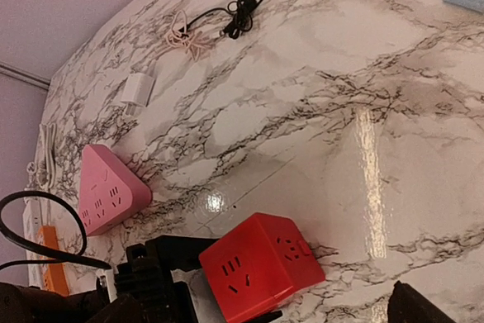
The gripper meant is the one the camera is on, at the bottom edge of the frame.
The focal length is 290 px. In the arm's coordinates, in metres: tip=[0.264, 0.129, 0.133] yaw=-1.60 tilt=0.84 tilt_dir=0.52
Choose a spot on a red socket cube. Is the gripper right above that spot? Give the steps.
Red socket cube: at (263, 261)
Where the gripper would land: (343, 269)
Gap right in the image ≈ -0.037 m
Gap up in the image ≈ 0.013 m
Image right, in the arm's axes = (cos(yaw), sin(yaw)) = (cos(-1.60), sin(-1.60)) = (-0.029, -1.000)
Image up, in the arm's axes = (-sin(yaw), cos(yaw)) = (1.000, -0.029)
Move = gap right × image right + gap up × image up = -0.037 × (-0.029, -1.000) + 0.013 × (1.000, -0.029) = (0.014, 0.037) m
Goal = tip + move = (0.264, 0.129) + (0.014, 0.037) = (0.278, 0.166) m
Distance to move = √(0.014² + 0.037²) = 0.040 m
Lined up (within 0.02 m)? 0.040 ≥ 0.02, so no
